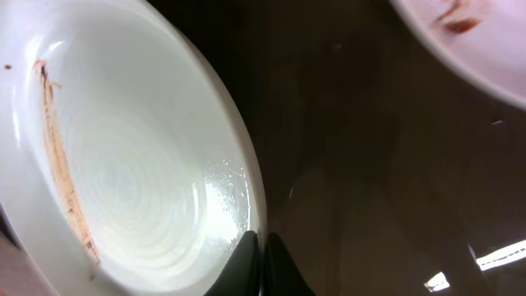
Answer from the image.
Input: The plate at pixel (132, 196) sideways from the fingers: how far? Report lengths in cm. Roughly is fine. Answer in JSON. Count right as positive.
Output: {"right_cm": -7}
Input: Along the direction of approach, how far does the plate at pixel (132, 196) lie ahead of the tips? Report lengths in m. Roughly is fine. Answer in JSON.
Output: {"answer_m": 0.05}
